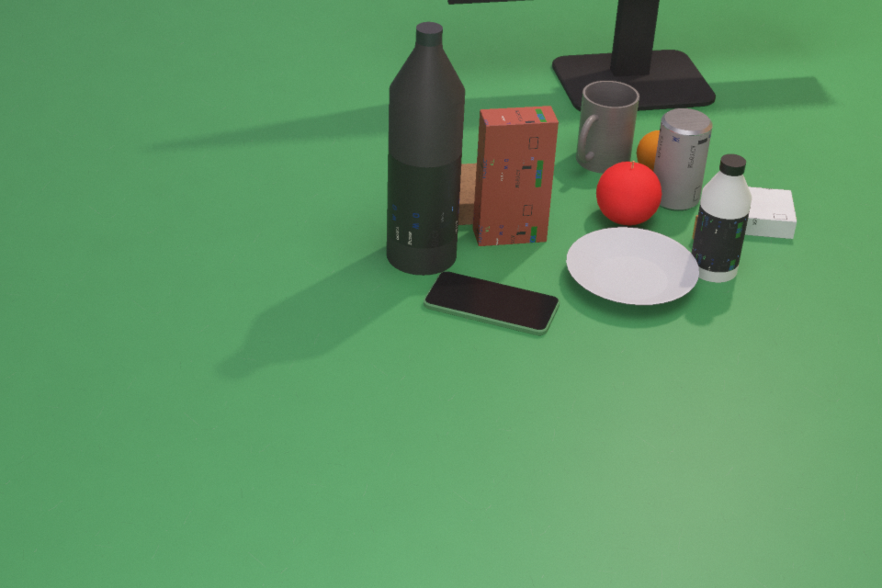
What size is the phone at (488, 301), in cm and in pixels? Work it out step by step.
Actual size ≈ 15.3 cm
Edge pixels: (430, 288), (553, 317)
Size in pixels = √((553 - 430)² + (317 - 288)²) = 126 px
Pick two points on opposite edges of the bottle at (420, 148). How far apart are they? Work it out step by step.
Actual size ≈ 8.6 cm
Edge pixels: (388, 148), (461, 149)
Size in pixels = √((461 - 388)² + (149 - 148)²) = 73 px
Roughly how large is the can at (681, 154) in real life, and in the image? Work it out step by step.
Actual size ≈ 13.4 cm
Edge pixels: (672, 210), (689, 108)
Size in pixels = √((689 - 672)² + (210 - 108)²) = 103 px
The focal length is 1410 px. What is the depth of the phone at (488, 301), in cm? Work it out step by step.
Depth = focal length · actual size / size in pixels = 1410 · 15.3 / 126 = 171.2 cm
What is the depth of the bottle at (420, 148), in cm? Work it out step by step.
Depth = focal length · actual size / size in pixels = 1410 · 8.6 / 73 = 166.1 cm
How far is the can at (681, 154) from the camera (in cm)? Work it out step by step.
Depth = focal length · actual size / size in pixels = 1410 · 13.4 / 103 = 183.4 cm
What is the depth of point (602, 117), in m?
1.88
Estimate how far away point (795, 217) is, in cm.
181.3
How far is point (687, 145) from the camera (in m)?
1.80
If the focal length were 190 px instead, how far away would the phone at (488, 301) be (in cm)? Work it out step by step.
Depth = focal length · actual size / size in pixels = 190 · 15.3 / 126 = 23.1 cm
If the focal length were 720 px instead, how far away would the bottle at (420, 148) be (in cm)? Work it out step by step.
Depth = focal length · actual size / size in pixels = 720 · 8.6 / 73 = 84.8 cm
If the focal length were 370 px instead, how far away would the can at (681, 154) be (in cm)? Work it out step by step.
Depth = focal length · actual size / size in pixels = 370 · 13.4 / 103 = 48.1 cm
